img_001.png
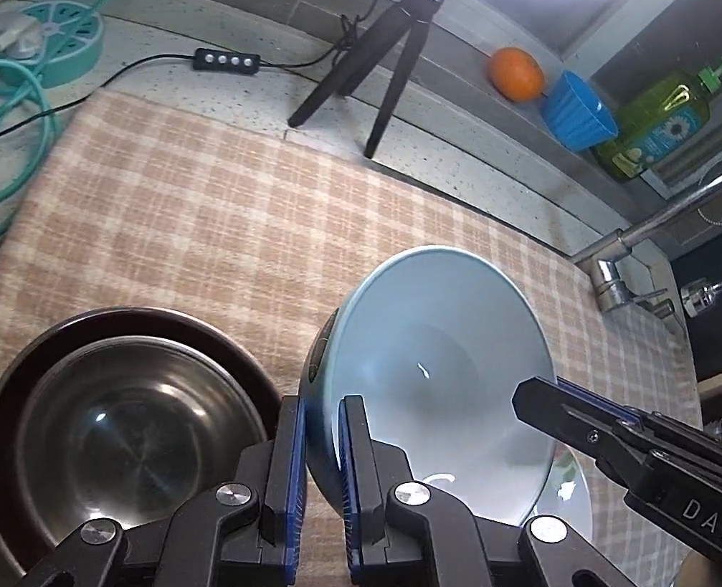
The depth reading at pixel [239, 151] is 326 mm.
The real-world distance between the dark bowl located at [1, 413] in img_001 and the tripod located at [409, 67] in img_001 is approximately 387 mm.
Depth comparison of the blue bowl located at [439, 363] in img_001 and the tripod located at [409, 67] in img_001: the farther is the tripod.
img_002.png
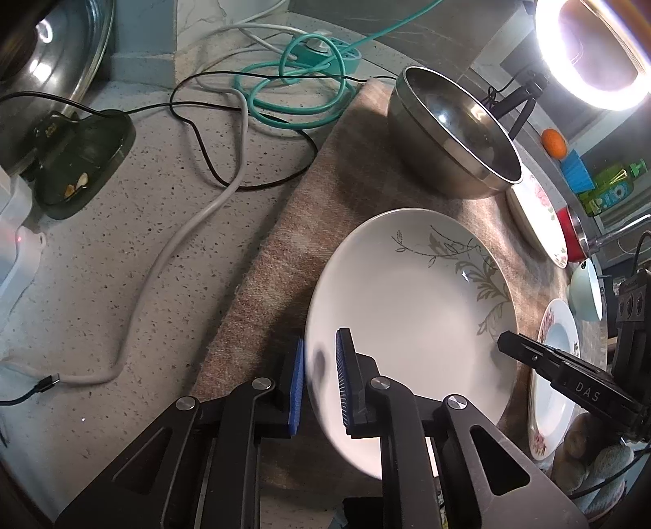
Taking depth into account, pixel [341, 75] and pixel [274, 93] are 87 mm apart.
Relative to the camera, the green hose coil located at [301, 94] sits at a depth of 250 mm.
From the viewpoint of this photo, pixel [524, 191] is 278 mm away.
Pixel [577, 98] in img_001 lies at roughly 471 mm from the camera.
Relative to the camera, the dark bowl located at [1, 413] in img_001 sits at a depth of 128 mm.
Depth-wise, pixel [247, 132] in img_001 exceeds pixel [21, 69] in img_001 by 119 mm.
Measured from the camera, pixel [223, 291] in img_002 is 162 mm away.
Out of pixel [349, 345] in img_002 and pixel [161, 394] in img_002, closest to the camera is pixel [349, 345] in img_002.
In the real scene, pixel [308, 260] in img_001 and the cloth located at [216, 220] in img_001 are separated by 71 mm, point to point.
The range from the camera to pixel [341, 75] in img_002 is 241 mm.
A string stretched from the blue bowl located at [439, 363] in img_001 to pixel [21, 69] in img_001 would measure 338 mm.
